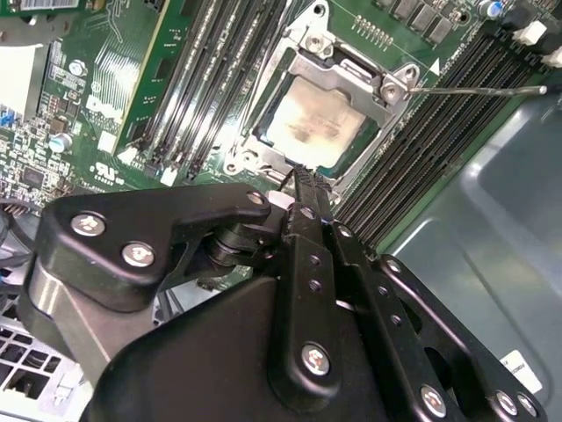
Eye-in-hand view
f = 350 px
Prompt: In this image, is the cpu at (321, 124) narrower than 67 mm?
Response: Yes

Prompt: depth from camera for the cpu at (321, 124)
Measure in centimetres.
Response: 18.5 cm

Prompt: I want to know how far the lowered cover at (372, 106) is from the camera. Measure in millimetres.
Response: 179 mm

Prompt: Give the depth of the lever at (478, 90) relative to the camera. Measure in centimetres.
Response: 13.4 cm

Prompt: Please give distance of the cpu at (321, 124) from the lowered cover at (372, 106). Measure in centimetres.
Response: 2.7 cm

